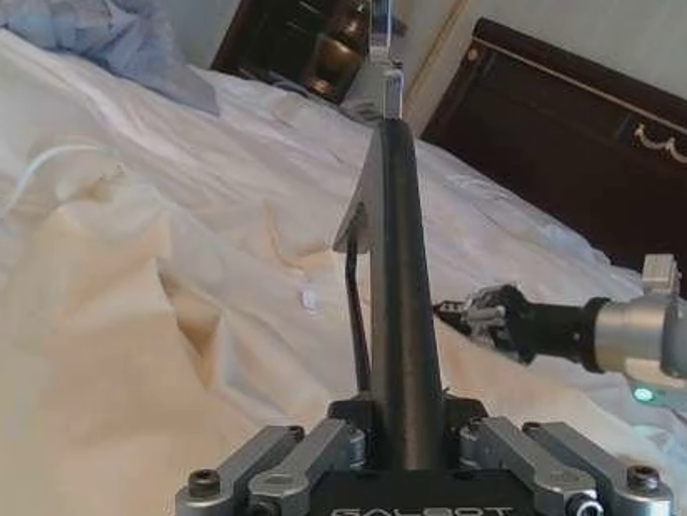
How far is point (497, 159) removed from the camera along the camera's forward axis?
2.40m

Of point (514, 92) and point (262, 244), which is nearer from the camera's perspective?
point (262, 244)

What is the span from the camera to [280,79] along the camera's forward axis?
267.9cm

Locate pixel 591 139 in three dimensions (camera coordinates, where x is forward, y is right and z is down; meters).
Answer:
(2.159, 0.824, -0.394)

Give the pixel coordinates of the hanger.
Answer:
[396, 273]

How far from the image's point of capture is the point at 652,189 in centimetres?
200.1

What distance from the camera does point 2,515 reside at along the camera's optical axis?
0.23m

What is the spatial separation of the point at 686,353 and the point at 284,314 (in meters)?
0.32

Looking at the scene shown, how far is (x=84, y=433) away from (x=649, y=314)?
0.45m

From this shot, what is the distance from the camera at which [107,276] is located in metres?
0.37

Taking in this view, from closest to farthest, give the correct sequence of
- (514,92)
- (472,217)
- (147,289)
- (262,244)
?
(147,289)
(262,244)
(472,217)
(514,92)

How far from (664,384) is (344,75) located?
2.47 m

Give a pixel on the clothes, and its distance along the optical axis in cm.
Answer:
(82, 338), 33.0 cm

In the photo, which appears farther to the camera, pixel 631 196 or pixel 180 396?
pixel 631 196

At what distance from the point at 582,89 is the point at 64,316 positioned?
2173mm

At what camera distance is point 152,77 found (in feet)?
3.62

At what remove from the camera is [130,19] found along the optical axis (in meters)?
1.04

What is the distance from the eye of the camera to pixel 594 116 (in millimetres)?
2160

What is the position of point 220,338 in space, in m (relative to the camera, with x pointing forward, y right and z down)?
(0.370, -0.068, 0.045)
